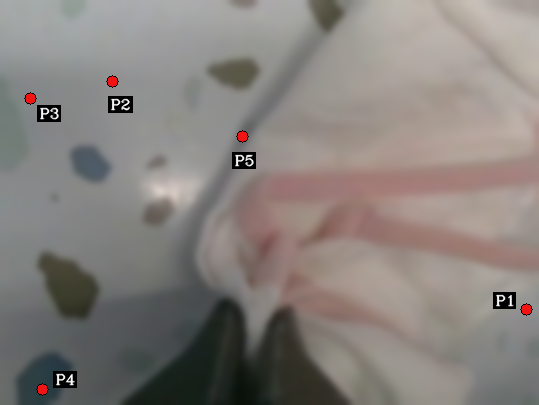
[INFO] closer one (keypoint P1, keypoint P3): Keypoint P3
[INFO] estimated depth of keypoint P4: 14.6 centimetres
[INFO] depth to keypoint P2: 13.4 centimetres
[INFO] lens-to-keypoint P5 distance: 15.1 centimetres
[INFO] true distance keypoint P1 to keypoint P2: 17.2 centimetres
